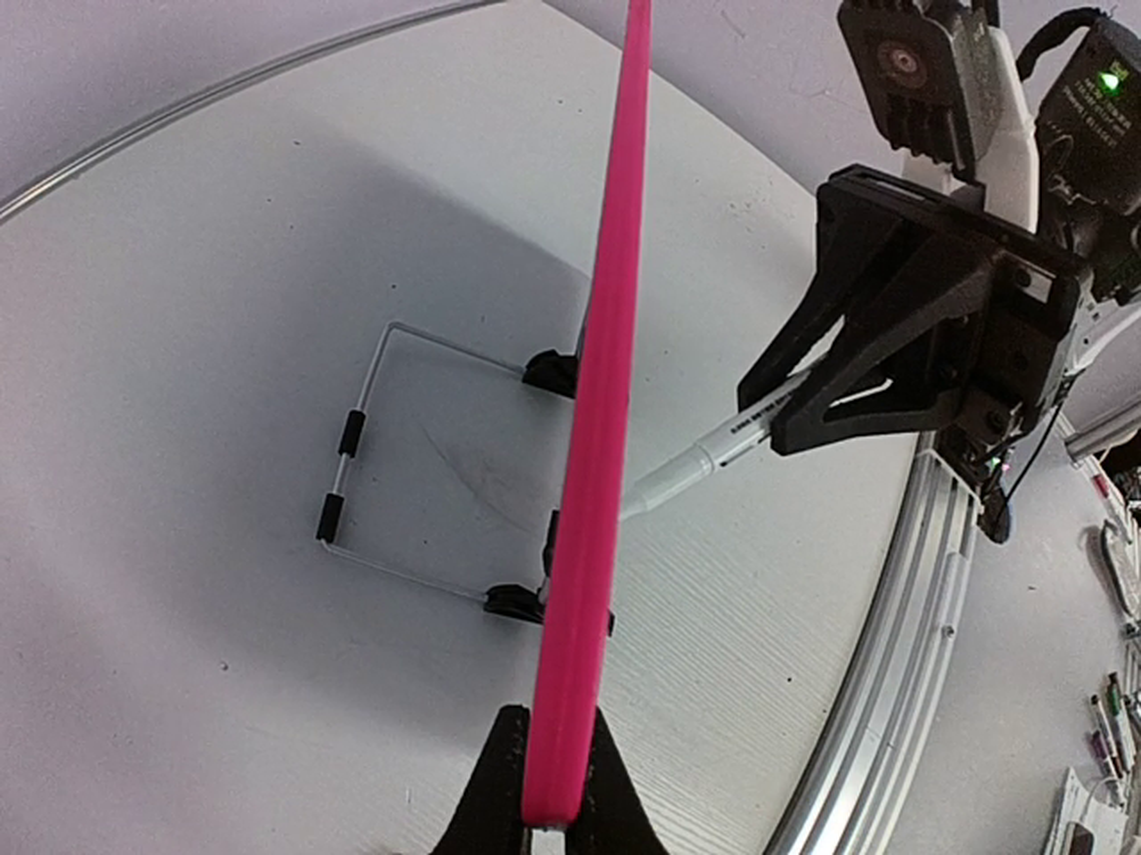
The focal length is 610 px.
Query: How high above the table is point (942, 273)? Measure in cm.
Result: 27.2
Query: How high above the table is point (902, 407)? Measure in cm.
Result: 23.3
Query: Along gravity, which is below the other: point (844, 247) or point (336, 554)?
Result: point (336, 554)
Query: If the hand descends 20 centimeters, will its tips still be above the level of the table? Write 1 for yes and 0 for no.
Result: 1
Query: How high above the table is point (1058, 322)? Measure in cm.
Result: 28.4
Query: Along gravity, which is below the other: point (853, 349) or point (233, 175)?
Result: point (233, 175)
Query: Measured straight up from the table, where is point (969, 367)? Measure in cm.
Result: 25.2
